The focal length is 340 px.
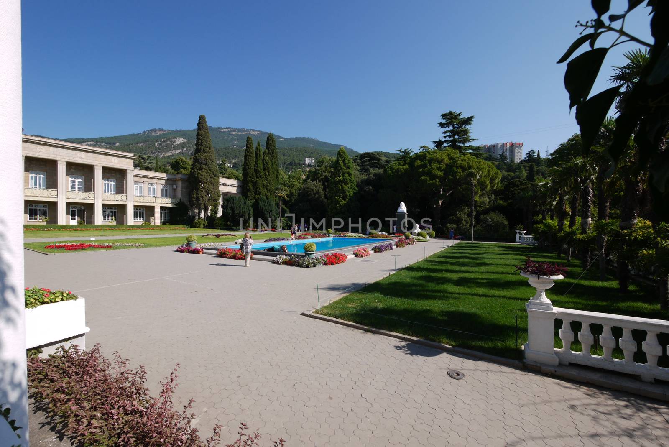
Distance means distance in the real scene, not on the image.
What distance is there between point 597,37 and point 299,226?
48.7 metres

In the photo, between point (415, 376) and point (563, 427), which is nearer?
point (563, 427)

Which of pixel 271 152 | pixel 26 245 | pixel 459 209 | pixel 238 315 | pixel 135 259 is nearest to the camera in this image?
pixel 238 315

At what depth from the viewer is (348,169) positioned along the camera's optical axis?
46.6 m

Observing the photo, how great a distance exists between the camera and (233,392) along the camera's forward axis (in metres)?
4.72

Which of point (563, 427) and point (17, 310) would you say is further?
point (563, 427)

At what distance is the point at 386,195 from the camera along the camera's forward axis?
43250mm

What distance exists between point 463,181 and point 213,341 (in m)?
35.8

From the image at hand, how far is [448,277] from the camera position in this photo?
12.8 meters

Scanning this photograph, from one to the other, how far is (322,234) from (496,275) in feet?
80.1

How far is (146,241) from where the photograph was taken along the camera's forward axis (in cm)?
2755

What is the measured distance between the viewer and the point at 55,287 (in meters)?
10.8

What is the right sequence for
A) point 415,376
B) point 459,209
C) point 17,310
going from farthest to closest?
point 459,209, point 415,376, point 17,310

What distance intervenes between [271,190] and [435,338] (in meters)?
49.6

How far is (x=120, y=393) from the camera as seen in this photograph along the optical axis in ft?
12.9

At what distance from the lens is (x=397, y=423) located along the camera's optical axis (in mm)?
4059

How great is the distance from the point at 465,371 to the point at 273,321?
4169 millimetres

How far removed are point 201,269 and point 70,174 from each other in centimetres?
3798

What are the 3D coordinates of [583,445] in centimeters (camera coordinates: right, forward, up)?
(266, 364, -237)

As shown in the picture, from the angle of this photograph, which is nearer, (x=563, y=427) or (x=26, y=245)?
(x=563, y=427)

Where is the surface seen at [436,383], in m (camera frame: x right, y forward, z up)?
(1.49, 4.98, -2.33)

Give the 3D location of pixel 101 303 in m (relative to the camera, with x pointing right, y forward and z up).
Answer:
(-6.17, 9.04, -2.13)

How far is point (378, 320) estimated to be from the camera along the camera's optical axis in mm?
7531
